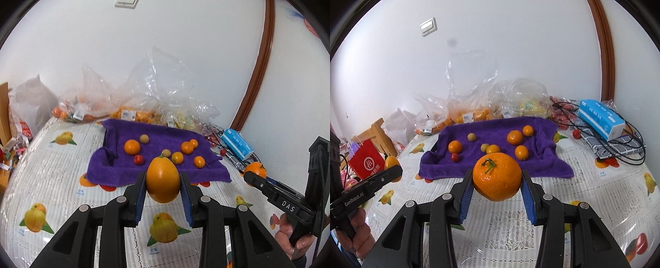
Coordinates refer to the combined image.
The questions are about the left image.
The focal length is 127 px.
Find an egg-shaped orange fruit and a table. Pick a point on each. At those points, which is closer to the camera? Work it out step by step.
Egg-shaped orange fruit: at (162, 180), depth ~ 9.9 cm
Table: at (62, 185), depth ~ 18.4 cm
Compare the depths: 9.9 < 18.4
Answer: egg-shaped orange fruit
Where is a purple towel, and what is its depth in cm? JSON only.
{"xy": [156, 134], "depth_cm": 43.8}
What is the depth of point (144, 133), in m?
0.420
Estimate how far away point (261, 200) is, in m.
0.305
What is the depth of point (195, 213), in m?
0.070
